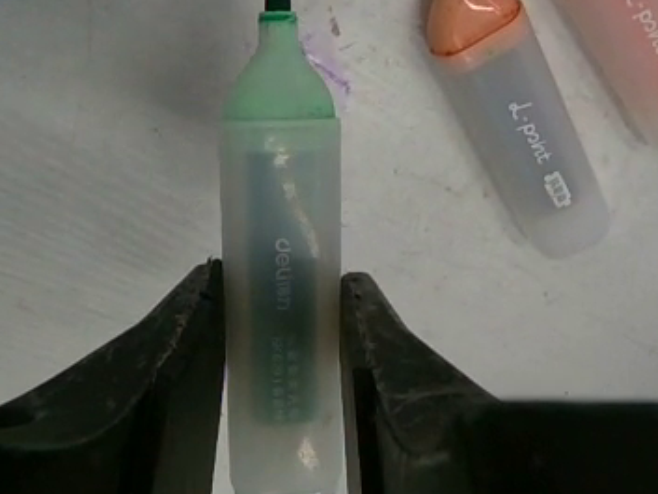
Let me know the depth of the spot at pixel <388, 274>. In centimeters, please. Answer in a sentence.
From the viewpoint of this photo, the spot at pixel <388, 274> is 22.3 cm away.
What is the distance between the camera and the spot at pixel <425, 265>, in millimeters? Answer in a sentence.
The spot at pixel <425, 265> lies at roughly 223 mm from the camera.
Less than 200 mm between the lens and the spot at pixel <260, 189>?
yes
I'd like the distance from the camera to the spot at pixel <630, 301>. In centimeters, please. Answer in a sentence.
Relative to the camera, the spot at pixel <630, 301> sits at a depth of 24.8 cm.
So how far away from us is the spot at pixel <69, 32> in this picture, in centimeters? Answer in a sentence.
In camera coordinates, the spot at pixel <69, 32> has a depth of 16.1 cm.
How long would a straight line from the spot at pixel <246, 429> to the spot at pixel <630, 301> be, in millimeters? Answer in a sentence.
The spot at pixel <630, 301> lies at a distance from the spot at pixel <246, 429> of about 156 mm.
